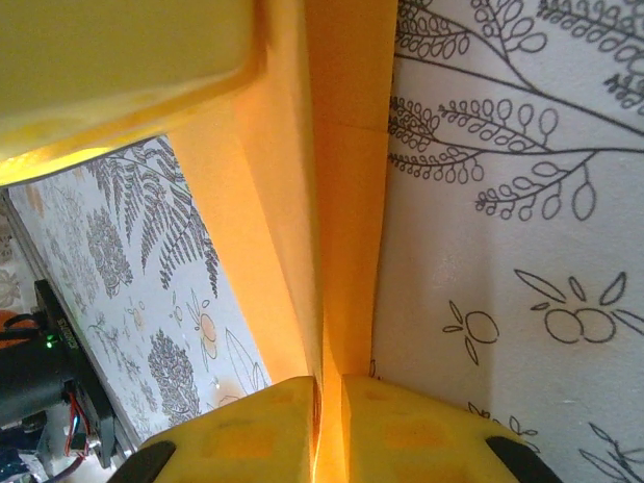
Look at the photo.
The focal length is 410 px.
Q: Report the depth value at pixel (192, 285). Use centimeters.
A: approximately 15.0 cm
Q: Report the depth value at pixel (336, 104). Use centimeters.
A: approximately 7.3 cm
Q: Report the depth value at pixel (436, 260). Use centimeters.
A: approximately 7.1 cm
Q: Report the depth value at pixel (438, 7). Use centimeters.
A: approximately 6.2 cm
